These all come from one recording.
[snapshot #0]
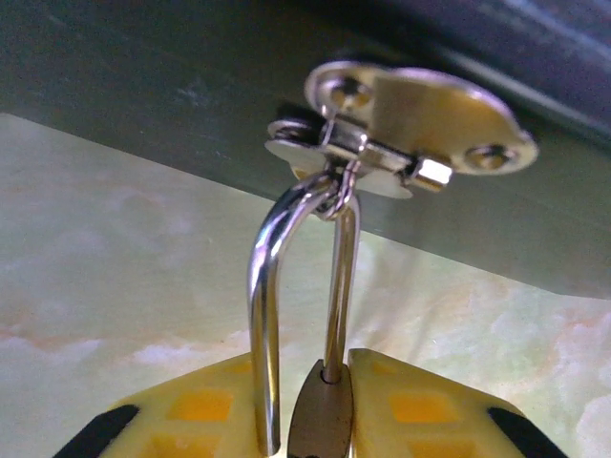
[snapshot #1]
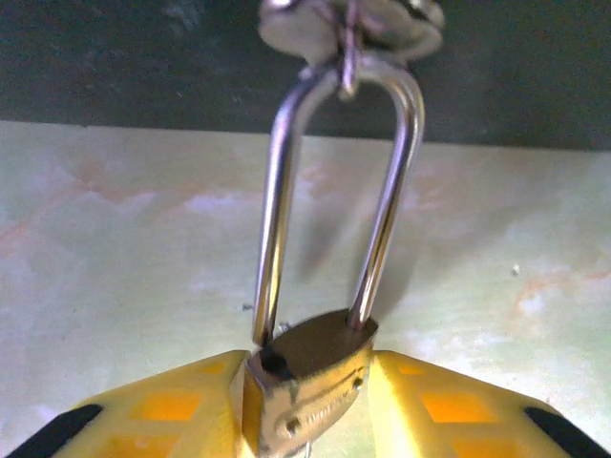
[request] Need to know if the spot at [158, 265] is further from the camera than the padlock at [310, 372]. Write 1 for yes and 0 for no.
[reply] 1
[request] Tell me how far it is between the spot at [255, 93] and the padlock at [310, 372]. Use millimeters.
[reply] The distance is about 63 mm.
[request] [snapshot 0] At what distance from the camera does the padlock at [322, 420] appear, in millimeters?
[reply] About 74 mm.
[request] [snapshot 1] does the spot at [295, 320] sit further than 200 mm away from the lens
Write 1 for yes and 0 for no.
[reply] 0
